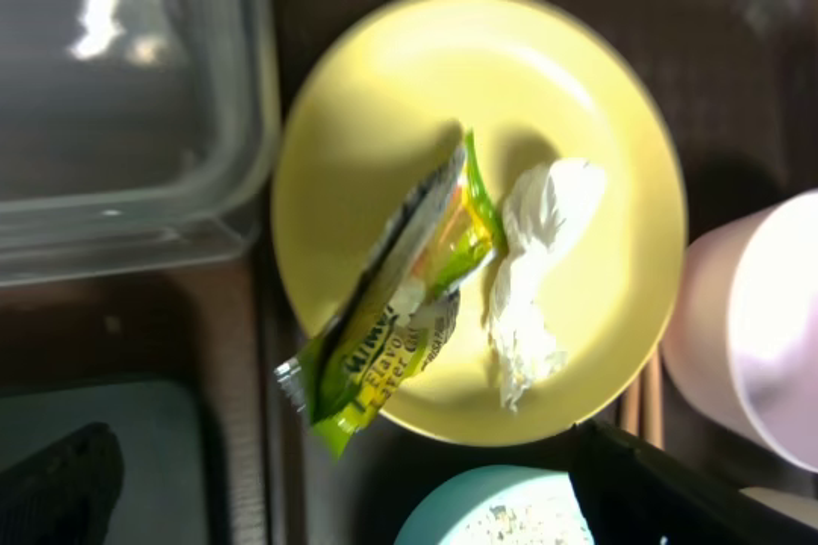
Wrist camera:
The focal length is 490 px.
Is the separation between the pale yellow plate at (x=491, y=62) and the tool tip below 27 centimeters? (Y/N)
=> Y.
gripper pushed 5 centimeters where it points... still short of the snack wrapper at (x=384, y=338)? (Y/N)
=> Y.
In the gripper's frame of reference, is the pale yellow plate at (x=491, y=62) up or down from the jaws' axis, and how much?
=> 2.4 inches up.
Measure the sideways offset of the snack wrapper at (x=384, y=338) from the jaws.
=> 0.6 inches to the right.
